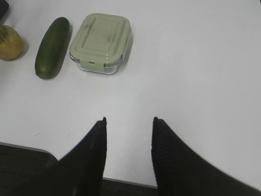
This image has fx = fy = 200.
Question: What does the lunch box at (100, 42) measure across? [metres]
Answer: Just about 0.110 m.

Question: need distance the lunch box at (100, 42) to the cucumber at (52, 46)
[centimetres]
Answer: Estimated: 10.3 cm.

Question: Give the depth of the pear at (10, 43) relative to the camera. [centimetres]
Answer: It's about 40.3 cm away.

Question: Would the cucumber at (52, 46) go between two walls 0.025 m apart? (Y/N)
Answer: N

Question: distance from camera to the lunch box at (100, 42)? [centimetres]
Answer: Maybe 39.6 cm.

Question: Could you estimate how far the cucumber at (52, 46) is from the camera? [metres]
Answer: The cucumber at (52, 46) sits about 0.413 m away.

